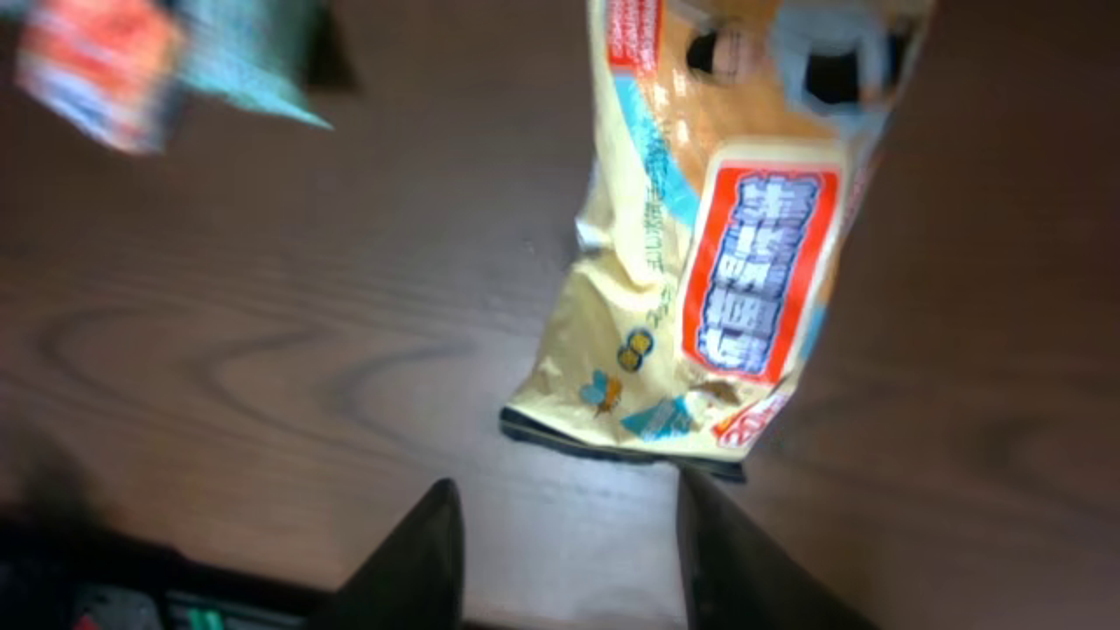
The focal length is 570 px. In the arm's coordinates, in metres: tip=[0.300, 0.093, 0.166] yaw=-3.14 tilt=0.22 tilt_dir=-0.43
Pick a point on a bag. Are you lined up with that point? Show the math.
Bag: pixel (748, 86)
Where the gripper would land: (629, 279)
Gap right in the image ≈ 0.036 m
Gap up in the image ≈ 0.072 m
Image right, in the arm's axes = (cos(yaw), sin(yaw)) = (cos(-3.14), sin(-3.14)) = (-1.000, -0.002)
Image up, in the arm's axes = (-sin(yaw), cos(yaw)) = (0.002, -1.000)
Move = gap right × image right + gap up × image up = 0.036 × (-1.000, -0.002) + 0.072 × (0.002, -1.000) = (-0.036, -0.072) m
New position = tip + move = (0.300, 0.093) + (-0.036, -0.072) = (0.264, 0.021) m
Length of the move = √((-0.036)² + (-0.072)²) = 0.080 m
Lined up (within 0.02 m)? 0.080 ≥ 0.02, so no
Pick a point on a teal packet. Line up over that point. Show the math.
Teal packet: pixel (251, 34)
Where the gripper would land: (629, 279)
Gap right in the image ≈ -0.153 m
Gap up in the image ≈ 0.094 m
Image right, in the arm's axes = (cos(yaw), sin(yaw)) = (cos(-3.14), sin(-3.14)) = (-1.000, -0.002)
Image up, in the arm's axes = (-sin(yaw), cos(yaw)) = (0.002, -1.000)
Move = gap right × image right + gap up × image up = -0.153 × (-1.000, -0.002) + 0.094 × (0.002, -1.000) = (0.153, -0.094) m
New position = tip + move = (0.300, 0.093) + (0.153, -0.094) = (0.453, -0.001) m
Length of the move = √(0.153² + (-0.094)²) = 0.180 m
Already lined up (within 0.02 m)? 0.180 ≥ 0.02, so no
